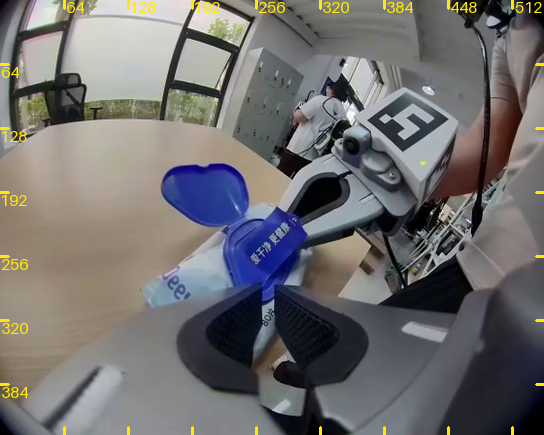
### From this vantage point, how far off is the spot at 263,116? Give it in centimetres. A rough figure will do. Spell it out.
Two hundred thirteen centimetres.

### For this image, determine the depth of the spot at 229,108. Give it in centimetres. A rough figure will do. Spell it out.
Two hundred centimetres.

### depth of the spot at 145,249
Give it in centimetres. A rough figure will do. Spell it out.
Fourteen centimetres.

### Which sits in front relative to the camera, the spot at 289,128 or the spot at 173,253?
The spot at 173,253.

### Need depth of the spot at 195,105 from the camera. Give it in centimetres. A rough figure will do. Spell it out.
One hundred ninety-nine centimetres.

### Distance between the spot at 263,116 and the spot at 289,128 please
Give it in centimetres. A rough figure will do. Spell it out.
One hundred three centimetres.

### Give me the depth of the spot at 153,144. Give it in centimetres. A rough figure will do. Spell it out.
Thirty-five centimetres.

